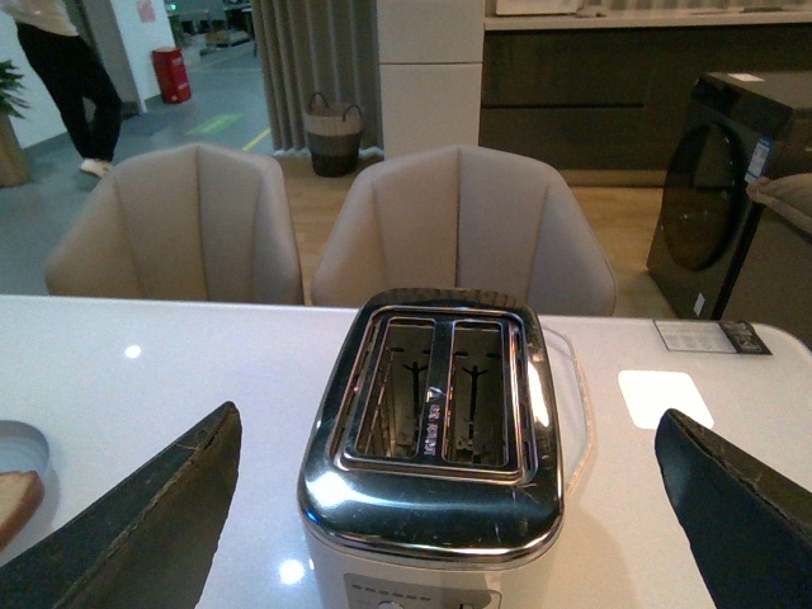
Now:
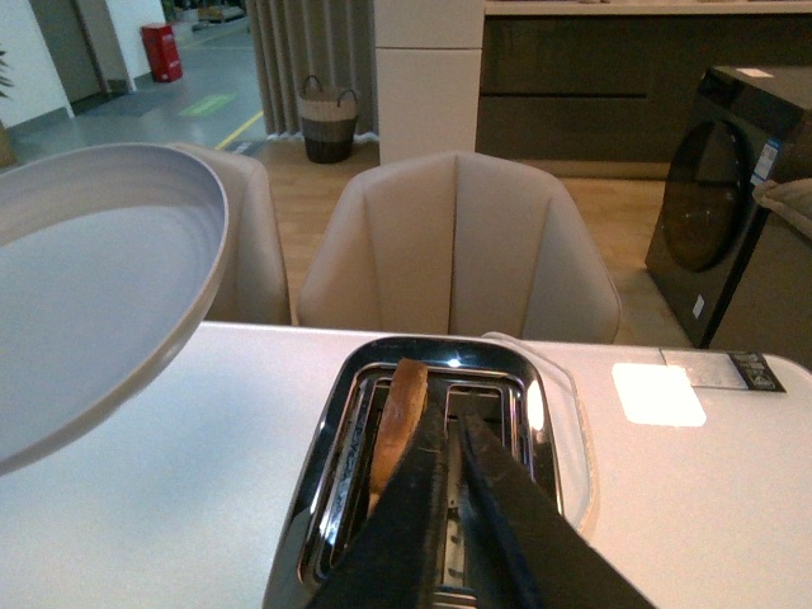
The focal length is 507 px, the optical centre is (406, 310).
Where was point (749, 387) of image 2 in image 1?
[737, 351]
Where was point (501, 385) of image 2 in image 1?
[501, 320]
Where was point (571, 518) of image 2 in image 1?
[570, 459]
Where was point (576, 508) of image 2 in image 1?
[575, 450]
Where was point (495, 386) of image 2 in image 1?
[495, 321]
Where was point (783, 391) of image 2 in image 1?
[769, 354]
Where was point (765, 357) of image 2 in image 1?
[754, 325]
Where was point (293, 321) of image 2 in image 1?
[307, 302]
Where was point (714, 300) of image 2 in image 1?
[714, 296]
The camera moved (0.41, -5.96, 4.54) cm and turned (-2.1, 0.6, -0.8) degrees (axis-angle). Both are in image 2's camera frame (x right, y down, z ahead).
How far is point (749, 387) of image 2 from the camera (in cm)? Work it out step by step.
Same point in image 1: (737, 351)
Lens distortion: small
Corrected for the turn = (737, 351) rotated by (2.1, -0.6, 0.8) degrees = (728, 337)
Disparity in y = 337 − 387 = -50 px
Pixels from centre = 337 − 310 = 27 px
Depth = (focal length × move down − pixels from centre × move ahead) ÷ disparity = (507 × (-5.96) − 27 × 4.54) ÷ (-50) = (-3021.72 − 122.58) ÷ (-50) = -3144.3 ÷ (-50) = 62.9 cm
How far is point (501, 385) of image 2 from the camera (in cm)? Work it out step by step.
Same point in image 1: (501, 320)
Lens distortion: small
Corrected for the turn = (501, 320) rotated by (2.1, -0.6, 0.8) degrees = (495, 303)
Disparity in y = 303 − 385 = -82 px
Pixels from centre = 303 − 310 = -7 px
Depth = (focal length × move down − pixels from centre × move ahead) ÷ disparity = (507 × (-5.96) − (-7) × 4.54) ÷ (-82) = (-3021.72 − (-31.78)) ÷ (-82) = -2989.94 ÷ (-82) = 36.5 cm
